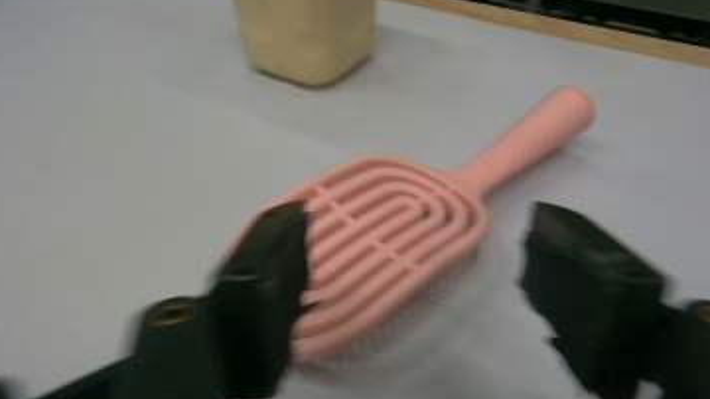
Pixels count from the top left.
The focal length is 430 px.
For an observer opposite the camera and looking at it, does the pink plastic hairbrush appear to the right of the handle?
yes

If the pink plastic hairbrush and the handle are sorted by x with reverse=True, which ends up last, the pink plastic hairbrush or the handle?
the pink plastic hairbrush

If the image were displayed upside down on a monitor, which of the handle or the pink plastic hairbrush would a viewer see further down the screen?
the handle

